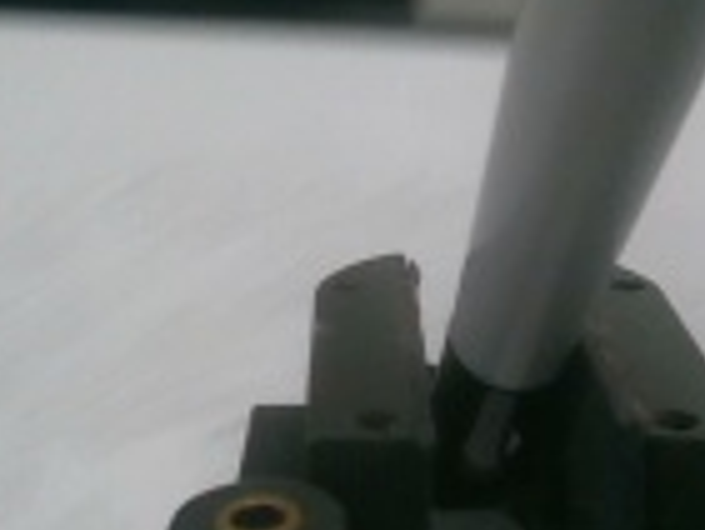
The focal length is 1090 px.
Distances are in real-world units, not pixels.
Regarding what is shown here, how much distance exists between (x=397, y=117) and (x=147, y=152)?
4.7 centimetres

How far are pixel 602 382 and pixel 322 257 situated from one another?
0.248 ft

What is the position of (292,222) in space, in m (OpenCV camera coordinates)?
(-0.009, -0.006, 0.158)

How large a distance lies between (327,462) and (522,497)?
0.027 metres

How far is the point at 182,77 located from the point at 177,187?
0.022m

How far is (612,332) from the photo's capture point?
3.44 inches

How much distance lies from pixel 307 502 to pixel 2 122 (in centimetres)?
15.4

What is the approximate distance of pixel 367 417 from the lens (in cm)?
8.0

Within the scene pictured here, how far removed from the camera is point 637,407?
0.251ft

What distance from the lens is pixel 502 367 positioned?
8.9 cm

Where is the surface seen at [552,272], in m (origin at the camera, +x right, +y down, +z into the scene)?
(0.014, 0.001, 0.078)

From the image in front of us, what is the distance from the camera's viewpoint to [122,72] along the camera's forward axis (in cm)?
19.4

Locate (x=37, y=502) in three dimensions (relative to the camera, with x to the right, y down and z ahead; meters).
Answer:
(-0.046, 0.035, 0.159)

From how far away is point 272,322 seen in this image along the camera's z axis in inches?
5.98

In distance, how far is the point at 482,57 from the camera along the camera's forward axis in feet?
0.504

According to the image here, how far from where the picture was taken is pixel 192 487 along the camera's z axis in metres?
0.146

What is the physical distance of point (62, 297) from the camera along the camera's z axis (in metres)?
0.176
